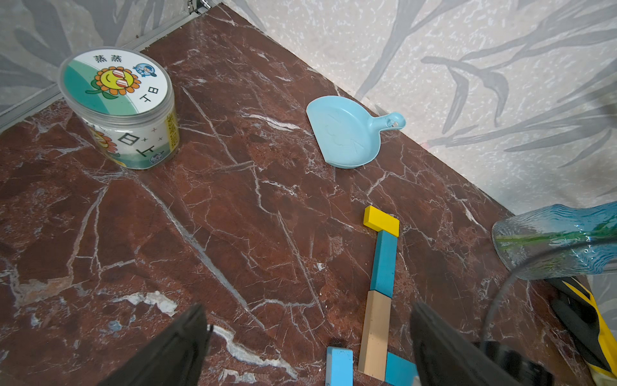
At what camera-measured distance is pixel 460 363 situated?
0.210ft

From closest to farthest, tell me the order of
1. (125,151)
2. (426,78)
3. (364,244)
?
(125,151), (364,244), (426,78)

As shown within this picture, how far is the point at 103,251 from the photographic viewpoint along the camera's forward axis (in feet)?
0.704

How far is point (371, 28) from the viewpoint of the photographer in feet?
1.322

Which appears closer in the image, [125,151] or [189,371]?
[189,371]

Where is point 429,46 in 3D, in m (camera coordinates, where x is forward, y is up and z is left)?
(0.395, 0.248, -0.224)

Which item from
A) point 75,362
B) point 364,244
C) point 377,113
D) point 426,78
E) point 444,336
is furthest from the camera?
point 377,113

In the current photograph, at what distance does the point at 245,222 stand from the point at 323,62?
37.4 centimetres

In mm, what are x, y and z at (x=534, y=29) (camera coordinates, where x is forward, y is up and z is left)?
(338, 237, -356)

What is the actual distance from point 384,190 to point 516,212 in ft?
1.470

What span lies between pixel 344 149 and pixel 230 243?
0.253 meters

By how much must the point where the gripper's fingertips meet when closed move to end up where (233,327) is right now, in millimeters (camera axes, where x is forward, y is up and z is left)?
(137, -86, 78)

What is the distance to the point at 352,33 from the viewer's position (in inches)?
16.46

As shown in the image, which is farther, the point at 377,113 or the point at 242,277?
the point at 377,113

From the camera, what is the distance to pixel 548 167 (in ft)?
1.592

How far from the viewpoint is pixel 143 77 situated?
211 mm

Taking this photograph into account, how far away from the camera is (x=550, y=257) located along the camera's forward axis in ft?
1.361

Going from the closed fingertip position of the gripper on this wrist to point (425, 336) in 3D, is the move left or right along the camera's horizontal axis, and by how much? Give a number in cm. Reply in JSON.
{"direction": "right", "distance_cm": 4.5}

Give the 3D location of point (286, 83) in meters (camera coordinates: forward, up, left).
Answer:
(0.419, 0.196, 0.040)

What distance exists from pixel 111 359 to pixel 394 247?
351mm

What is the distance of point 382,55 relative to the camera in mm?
428

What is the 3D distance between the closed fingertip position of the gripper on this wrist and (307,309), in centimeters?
19.5

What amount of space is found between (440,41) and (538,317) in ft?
1.787

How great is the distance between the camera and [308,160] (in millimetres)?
364

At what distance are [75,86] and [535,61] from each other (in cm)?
62.3

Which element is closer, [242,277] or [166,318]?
[166,318]

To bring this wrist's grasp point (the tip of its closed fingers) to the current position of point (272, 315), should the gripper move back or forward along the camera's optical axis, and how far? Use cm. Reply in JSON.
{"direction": "forward", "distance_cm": 15.6}
